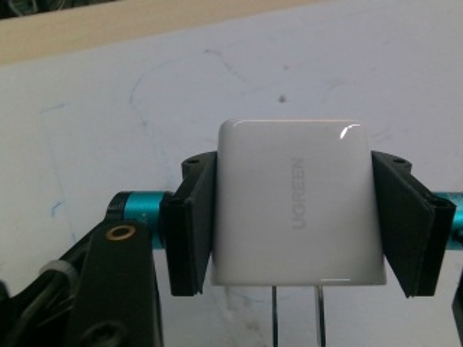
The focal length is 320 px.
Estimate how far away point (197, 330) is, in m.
0.14
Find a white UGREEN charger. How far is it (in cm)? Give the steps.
Position in the image: (297, 232)
Edge pixels: (216, 203), (375, 203)
Size in pixels = 375 - 216 = 159 px
Physical size ≈ 4.9 cm
Distance = focal length * physical size / size in pixels = 320 * 4.9 / 159 = 9.9 cm
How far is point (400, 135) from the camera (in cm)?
21.6
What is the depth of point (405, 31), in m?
0.28
